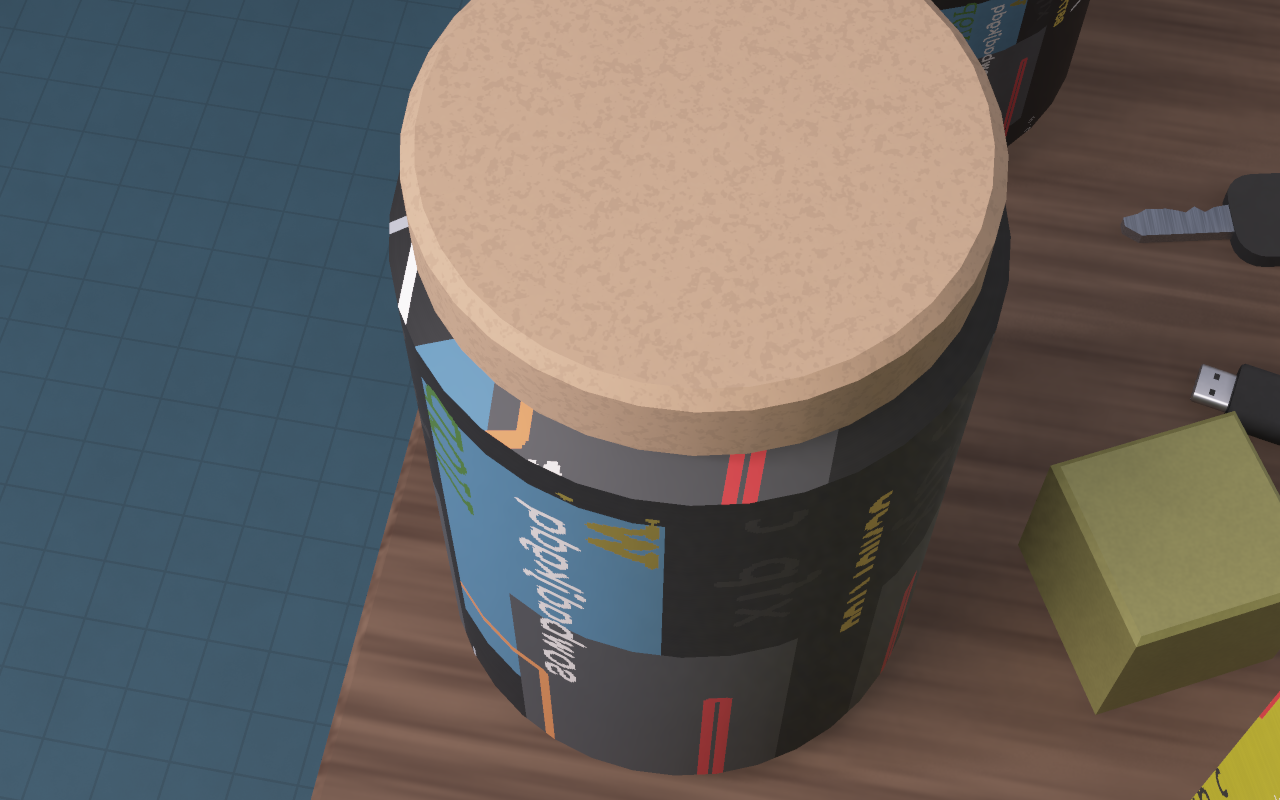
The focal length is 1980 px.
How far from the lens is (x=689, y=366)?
0.229 metres

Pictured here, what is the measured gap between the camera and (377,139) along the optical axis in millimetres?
1164

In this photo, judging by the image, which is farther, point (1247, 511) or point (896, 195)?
point (1247, 511)

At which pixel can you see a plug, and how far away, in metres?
[1243, 397], 0.370 metres

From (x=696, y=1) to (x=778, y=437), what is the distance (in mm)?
60

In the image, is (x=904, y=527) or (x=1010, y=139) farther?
(x=1010, y=139)

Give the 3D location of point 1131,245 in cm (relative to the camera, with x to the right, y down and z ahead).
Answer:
(9.8, -3.1, 39.4)

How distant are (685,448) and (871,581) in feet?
0.196

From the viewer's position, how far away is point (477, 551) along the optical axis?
29.1 cm

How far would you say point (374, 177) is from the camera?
45.30 inches

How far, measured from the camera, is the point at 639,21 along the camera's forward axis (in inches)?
9.98

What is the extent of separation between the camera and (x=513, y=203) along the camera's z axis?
0.240 metres

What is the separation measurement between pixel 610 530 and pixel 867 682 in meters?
0.098

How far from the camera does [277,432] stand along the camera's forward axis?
107.0cm

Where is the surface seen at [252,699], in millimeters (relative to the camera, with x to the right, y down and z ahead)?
(-195, 151, 997)

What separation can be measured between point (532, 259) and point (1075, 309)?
0.589 ft

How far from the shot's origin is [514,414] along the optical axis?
0.245m

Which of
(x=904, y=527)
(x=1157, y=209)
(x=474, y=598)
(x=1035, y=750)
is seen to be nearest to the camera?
(x=904, y=527)
